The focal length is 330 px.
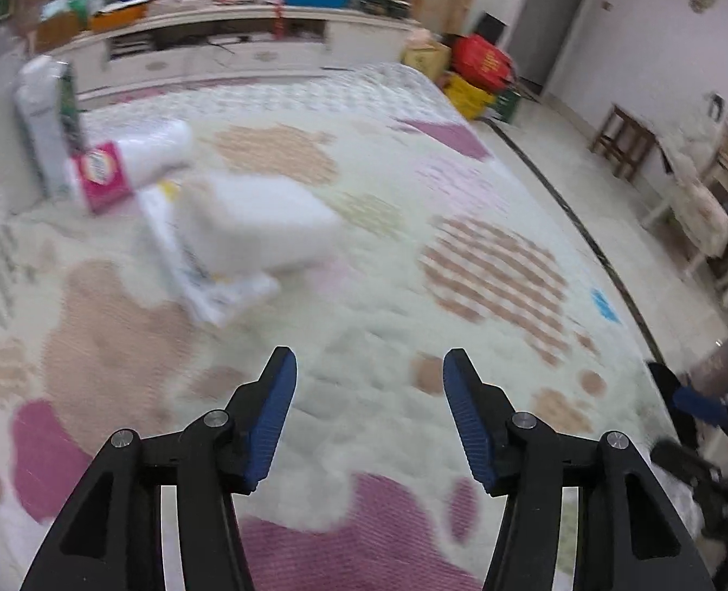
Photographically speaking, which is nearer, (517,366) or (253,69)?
(517,366)

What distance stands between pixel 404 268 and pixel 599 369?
0.552 ft

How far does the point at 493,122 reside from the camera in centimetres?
173.7

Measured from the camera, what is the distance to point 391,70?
1.441 ft

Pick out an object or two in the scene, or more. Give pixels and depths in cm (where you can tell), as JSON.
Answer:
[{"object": "quilt", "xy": [374, 302], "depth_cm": 20.0}, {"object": "flat printed wrapper", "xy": [200, 275], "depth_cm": 15.9}, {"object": "tall white carton", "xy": [46, 129]}]

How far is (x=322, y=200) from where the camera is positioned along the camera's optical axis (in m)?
0.244

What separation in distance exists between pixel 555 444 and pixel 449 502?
0.099 meters

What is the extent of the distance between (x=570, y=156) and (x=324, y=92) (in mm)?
2123

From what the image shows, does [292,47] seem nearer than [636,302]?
No

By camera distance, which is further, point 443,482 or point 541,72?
point 541,72

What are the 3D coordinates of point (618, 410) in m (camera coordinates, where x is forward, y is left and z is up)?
(0.183, -0.186, -0.089)

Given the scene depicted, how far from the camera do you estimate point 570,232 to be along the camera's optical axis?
3.969ft

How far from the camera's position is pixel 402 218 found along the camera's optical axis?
251mm

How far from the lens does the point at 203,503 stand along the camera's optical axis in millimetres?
51

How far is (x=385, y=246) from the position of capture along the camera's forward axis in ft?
0.751

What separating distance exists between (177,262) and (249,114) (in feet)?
0.759

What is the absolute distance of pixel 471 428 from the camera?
8.4 centimetres

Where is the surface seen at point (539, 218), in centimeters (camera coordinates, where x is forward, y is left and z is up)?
(29.7, -17.6, 7.6)
